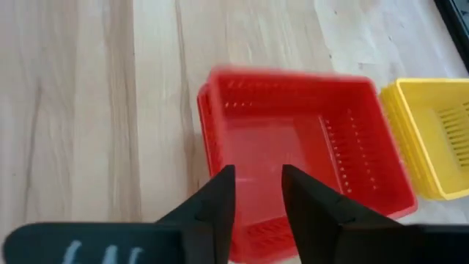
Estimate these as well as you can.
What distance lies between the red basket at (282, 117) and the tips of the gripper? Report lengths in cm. The Euclidean distance from the gripper fingertips to the red basket at (282, 117) is 13.7 cm.
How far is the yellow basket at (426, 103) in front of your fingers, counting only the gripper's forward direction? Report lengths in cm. The remaining forward travel before the fingers are even with the yellow basket at (426, 103) is 18.2 cm.
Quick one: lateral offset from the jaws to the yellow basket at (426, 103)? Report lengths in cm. Measured left/right from the fingertips, the yellow basket at (426, 103) sits 21.4 cm to the right.
